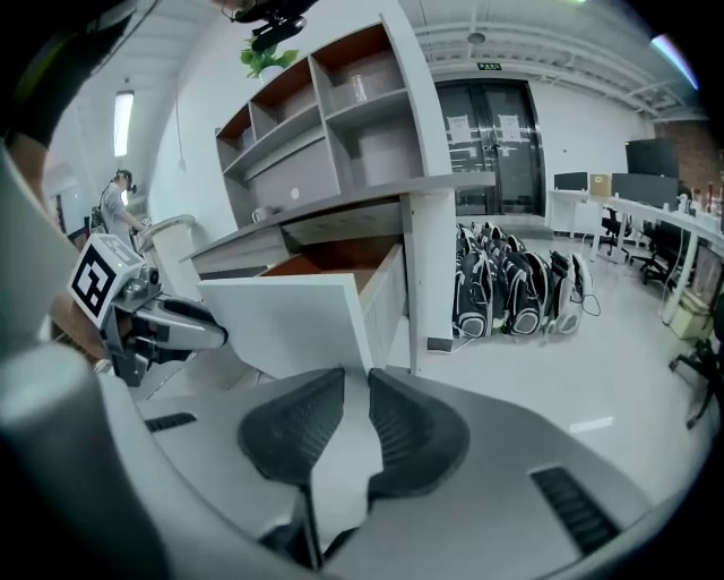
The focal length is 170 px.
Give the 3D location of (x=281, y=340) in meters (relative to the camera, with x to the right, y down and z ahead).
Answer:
(-0.061, 0.042, 0.121)

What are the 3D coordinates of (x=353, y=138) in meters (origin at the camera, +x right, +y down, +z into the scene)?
(-0.026, -0.509, 0.483)

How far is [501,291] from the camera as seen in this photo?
67.1cm

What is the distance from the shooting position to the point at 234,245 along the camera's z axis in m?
0.345

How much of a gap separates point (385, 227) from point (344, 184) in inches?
14.55

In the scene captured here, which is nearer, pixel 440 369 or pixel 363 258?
pixel 363 258

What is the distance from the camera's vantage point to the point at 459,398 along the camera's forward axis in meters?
0.062

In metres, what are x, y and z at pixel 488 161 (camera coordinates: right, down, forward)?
(2.106, -2.065, 2.061)

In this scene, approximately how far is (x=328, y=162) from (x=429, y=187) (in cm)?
60.6

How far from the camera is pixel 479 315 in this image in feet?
2.276

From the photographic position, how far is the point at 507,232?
222.0 centimetres

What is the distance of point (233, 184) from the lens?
2.183ft

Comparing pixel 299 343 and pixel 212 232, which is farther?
pixel 212 232

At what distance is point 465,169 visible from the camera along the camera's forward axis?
228.2 cm

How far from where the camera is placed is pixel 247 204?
2.450 ft

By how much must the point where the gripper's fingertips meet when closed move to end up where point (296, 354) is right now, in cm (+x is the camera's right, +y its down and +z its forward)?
(-4.2, -0.2, 1.4)

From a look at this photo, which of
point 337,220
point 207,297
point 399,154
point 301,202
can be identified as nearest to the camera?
point 207,297

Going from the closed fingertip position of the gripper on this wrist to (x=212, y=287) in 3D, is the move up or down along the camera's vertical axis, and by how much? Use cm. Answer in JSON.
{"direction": "up", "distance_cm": 5.2}

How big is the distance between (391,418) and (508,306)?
925 millimetres

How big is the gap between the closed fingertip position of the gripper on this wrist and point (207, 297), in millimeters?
165

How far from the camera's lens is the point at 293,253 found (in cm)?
29.5

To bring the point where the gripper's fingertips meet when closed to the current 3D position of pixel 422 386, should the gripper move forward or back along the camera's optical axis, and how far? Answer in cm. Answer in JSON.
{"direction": "back", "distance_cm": 2.8}

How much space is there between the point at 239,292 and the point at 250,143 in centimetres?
80.1

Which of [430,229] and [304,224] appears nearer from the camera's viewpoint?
[304,224]

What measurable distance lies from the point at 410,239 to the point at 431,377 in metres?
0.706

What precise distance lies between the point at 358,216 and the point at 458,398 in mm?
217

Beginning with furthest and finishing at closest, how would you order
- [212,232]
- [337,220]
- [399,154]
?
[212,232] → [399,154] → [337,220]
